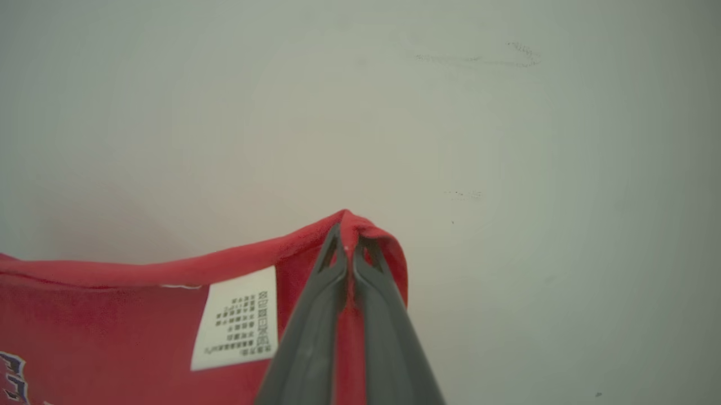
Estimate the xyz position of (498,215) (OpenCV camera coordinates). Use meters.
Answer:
(0.142, -0.008, 0.286)

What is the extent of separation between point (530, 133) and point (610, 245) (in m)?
0.137

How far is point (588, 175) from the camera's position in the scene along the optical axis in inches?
10.61

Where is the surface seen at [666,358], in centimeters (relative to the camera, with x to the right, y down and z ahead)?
(28.8, 12.8, 24.4)

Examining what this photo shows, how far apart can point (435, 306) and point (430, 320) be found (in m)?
0.018

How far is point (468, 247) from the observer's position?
0.969 feet

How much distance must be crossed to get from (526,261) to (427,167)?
14.2 centimetres

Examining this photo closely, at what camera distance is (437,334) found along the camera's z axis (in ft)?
1.027

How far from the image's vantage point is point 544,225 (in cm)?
27.8

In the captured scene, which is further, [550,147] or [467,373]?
[467,373]

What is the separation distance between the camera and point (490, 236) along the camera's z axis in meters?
0.289

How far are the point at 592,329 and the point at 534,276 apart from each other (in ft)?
0.258

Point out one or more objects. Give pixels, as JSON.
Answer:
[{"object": "white printed label", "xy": [236, 317]}]

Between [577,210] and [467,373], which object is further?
[467,373]

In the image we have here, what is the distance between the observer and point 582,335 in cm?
27.8

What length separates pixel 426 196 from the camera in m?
0.300

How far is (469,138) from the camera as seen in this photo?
28.4 cm
